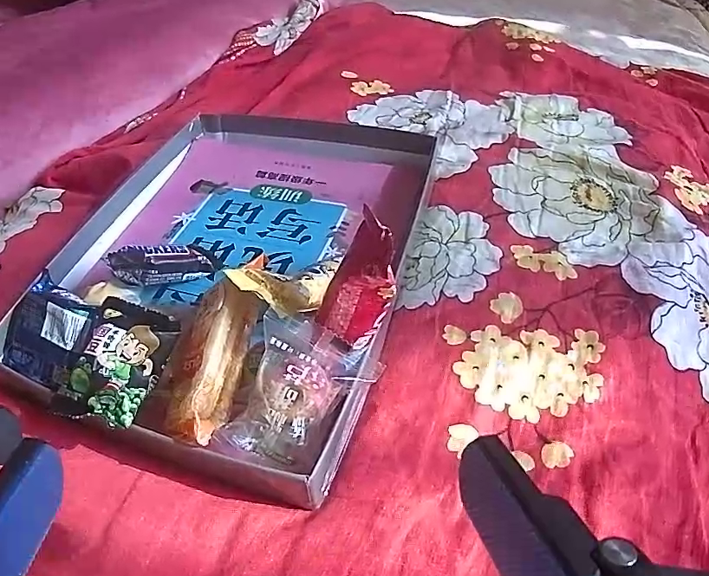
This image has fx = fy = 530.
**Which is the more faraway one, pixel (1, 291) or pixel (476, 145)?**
pixel (476, 145)

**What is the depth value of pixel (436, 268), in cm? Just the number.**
35.6

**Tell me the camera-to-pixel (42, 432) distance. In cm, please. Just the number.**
26.2

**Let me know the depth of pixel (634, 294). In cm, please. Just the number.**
31.4

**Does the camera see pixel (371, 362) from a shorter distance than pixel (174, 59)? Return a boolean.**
True

